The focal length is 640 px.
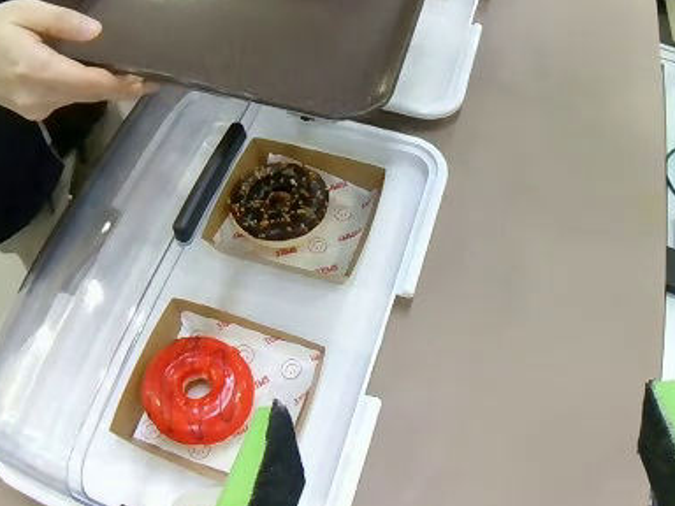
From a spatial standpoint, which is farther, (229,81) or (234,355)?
(234,355)

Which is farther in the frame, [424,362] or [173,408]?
[424,362]

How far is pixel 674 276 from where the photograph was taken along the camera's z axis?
745mm

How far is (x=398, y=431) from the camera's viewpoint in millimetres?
515

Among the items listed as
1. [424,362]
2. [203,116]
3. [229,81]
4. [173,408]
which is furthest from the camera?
[203,116]

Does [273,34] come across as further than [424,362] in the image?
No

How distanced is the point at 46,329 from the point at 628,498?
0.529 meters

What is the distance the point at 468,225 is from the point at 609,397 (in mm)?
217

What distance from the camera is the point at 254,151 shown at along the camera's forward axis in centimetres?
62.9

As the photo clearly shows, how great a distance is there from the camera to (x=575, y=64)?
2.477 ft

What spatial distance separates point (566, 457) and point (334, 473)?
0.649 feet

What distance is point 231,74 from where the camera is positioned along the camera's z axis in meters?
0.434

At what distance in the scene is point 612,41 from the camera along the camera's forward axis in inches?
30.87

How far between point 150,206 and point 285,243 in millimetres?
150

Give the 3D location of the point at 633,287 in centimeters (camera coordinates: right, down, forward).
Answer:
(29.3, 3.7, 58.6)

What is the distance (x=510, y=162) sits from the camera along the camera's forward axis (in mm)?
665

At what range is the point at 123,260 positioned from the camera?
0.589 meters

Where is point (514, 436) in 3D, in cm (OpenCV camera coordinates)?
(14.7, 15.8, 51.2)

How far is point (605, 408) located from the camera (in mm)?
522

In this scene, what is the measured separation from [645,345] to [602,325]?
0.048 meters

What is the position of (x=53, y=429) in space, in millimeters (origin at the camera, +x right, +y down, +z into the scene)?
(-248, 154, 503)

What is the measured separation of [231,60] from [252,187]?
0.184 metres

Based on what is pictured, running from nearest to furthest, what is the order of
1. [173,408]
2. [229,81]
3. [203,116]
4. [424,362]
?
[229,81], [173,408], [424,362], [203,116]
